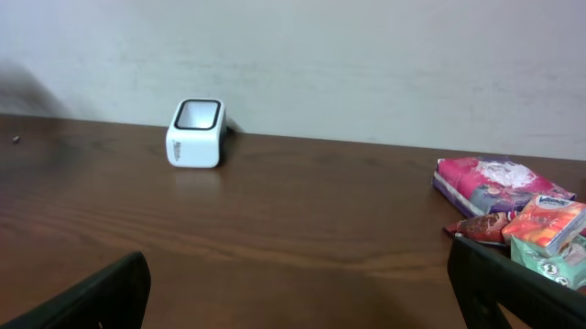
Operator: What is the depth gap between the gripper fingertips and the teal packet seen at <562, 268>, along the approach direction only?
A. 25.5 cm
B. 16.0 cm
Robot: B
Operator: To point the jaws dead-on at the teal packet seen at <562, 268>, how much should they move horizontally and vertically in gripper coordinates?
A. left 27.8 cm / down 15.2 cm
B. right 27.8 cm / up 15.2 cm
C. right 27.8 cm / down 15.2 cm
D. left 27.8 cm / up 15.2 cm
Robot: C
